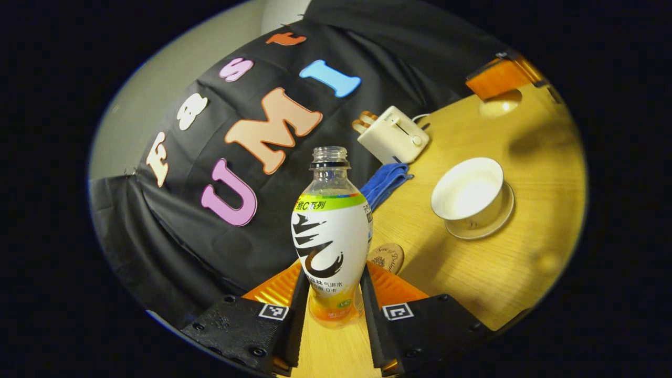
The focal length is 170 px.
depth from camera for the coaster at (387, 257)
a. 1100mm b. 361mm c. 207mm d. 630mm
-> c
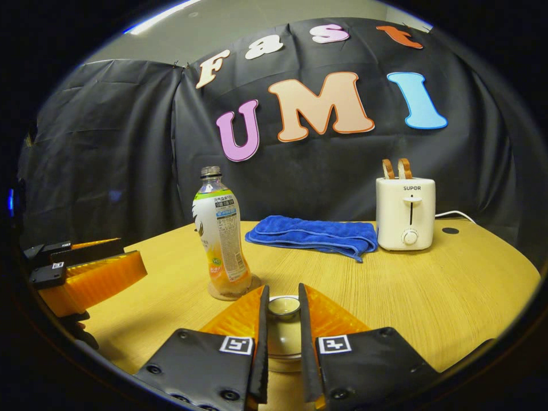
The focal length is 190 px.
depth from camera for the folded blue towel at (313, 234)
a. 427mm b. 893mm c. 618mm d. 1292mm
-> a
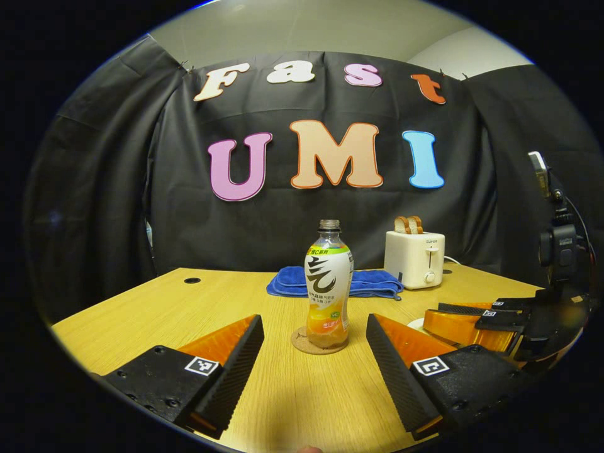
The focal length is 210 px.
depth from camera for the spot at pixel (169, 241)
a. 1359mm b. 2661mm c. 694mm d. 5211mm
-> c
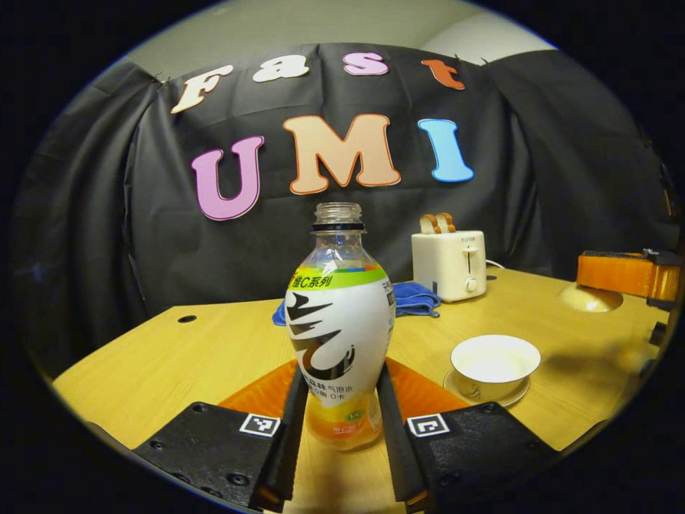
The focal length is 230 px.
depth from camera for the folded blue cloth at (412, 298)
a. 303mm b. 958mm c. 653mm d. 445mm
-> d
